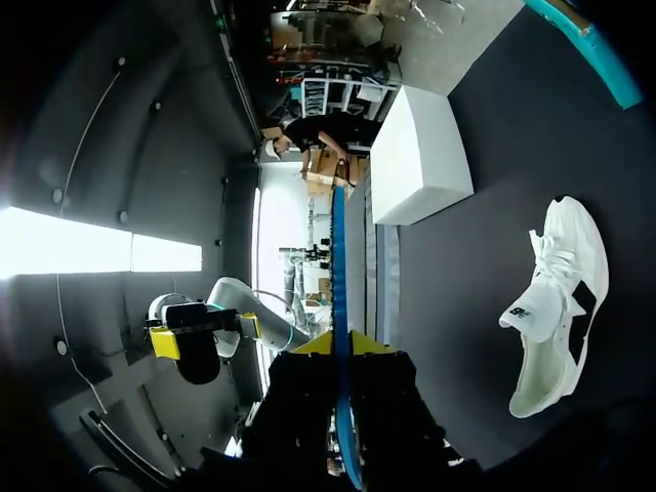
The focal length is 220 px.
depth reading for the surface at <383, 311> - 1.08 m
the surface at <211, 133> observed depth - 3.26 m
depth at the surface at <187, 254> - 1.84 m
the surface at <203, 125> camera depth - 2.89 m
